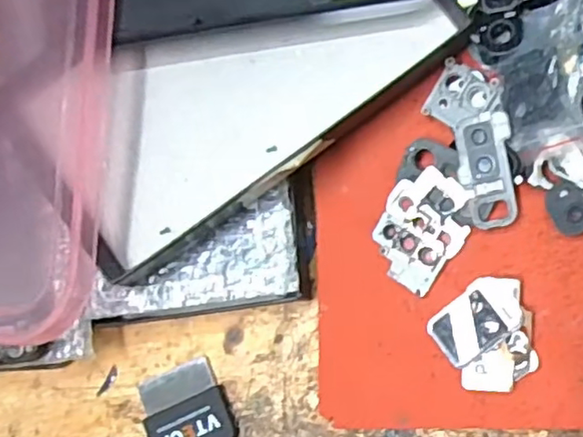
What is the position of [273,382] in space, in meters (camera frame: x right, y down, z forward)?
(-0.006, 0.072, 0.268)

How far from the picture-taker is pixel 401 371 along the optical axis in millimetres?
242

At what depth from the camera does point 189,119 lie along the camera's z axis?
0.272 meters

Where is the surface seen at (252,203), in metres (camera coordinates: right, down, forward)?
(-0.013, -0.005, 0.263)

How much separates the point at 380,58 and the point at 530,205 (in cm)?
8.5

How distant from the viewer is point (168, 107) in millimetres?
275

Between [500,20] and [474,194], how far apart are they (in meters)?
0.067

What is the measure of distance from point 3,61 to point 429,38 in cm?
17.2

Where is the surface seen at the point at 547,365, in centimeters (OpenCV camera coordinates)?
(10.0, 5.7, 22.1)

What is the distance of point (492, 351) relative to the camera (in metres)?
0.225

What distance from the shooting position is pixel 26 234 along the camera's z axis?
0.904ft

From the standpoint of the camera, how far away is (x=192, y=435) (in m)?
0.272

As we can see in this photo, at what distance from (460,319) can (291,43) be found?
0.133m

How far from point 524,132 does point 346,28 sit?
85mm

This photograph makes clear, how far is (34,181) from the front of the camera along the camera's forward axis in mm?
275

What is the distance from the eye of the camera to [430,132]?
26.0 centimetres

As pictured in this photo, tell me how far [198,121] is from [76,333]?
104 millimetres

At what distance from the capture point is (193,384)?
27.6 cm
